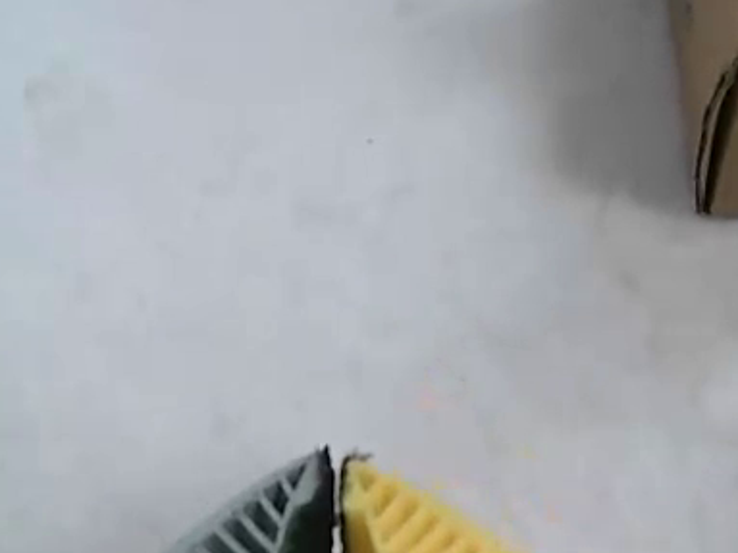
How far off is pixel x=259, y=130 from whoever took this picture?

approx. 257 mm

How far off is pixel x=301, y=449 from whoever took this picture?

approx. 198 mm

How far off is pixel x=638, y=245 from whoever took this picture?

approx. 212 mm

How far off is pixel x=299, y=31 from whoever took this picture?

approx. 277 mm

